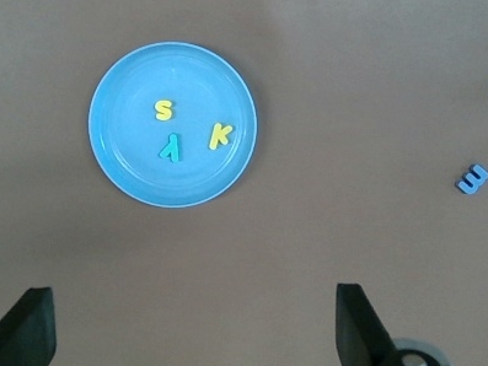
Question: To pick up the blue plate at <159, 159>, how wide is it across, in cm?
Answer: Approximately 19.8 centimetres

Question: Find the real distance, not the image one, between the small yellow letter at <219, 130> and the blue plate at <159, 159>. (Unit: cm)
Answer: Approximately 8.2 centimetres

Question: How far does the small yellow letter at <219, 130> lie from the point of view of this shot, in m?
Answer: Approximately 0.580 metres

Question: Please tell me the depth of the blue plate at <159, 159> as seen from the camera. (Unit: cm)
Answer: Approximately 58.6 centimetres

